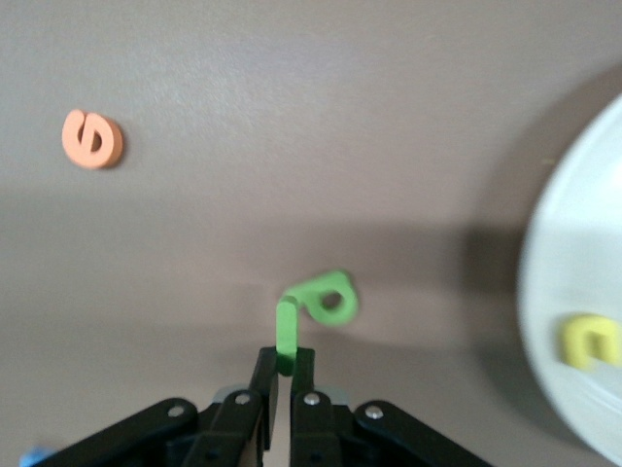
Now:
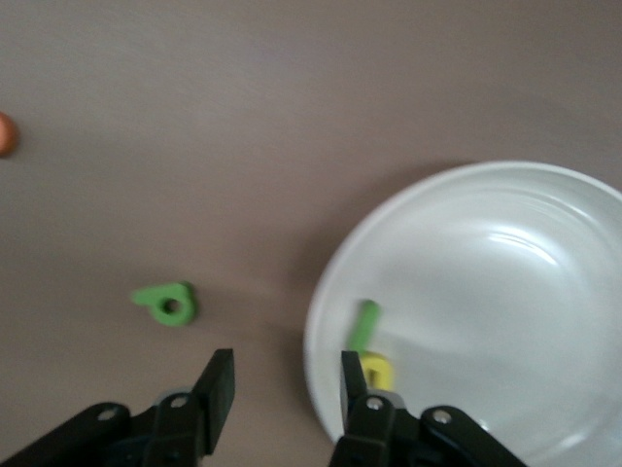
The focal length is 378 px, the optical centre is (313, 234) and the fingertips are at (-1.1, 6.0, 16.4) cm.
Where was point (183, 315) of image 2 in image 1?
[347, 310]
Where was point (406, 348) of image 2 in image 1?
out of view
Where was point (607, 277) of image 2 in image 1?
out of view
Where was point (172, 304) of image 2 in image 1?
[333, 298]
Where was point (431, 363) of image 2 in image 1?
out of view
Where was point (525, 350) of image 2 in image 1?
out of view
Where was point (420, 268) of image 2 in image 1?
out of view
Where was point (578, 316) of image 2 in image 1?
out of view
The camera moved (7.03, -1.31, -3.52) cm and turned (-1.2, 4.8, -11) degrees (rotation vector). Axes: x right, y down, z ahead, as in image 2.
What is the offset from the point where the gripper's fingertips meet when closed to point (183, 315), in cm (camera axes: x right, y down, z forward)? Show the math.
In image 1: (347, 310)
Lens distortion: small
Corrected for the turn = (347, 310) rotated by (1.2, -4.8, 11) degrees = (301, 304)
Shift in x = 301 - 183 = 118 px
Pixels from centre = 301 - 313 = -12 px
Depth = (focal length * move right - pixels from centre * move ahead) / shift = (378 * 7.03 - (-12) * (-3.52)) / 118 = (2657.34 - 42.24) / 118 = 2615.1 / 118 = 22.2 cm
Right of the camera = (x - centre x) * depth / focal length = (183 - 313) * 22.2 / 378 = -7.6 cm
Down from the camera = (y - centre y) * depth / focal length = (315 - 234) * 22.2 / 378 = 4.8 cm
From the fingertips = (right, down, depth) - fingertips = (-7.6, 4.8, 22.2) - (-1.1, 6.0, 16.4) = (-6.5, -1.2, 5.8) cm
If I closed now, would that point be between the fingertips? no
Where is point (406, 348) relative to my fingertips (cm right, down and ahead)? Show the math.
In image 1: out of view, so can't triangulate
Estimated depth ~ 21.7 cm
Right of the camera = (x - centre x) * depth / focal length = (406 - 313) * 21.7 / 378 = 5.3 cm
Down from the camera = (y - centre y) * depth / focal length = (348 - 234) * 21.7 / 378 = 6.5 cm
From the fingertips = (right, down, depth) - fingertips = (5.3, 6.5, 21.7) - (-1.1, 6.0, 16.4) = (6.4, 0.5, 5.3) cm
If I closed now, would that point be between the fingertips? no
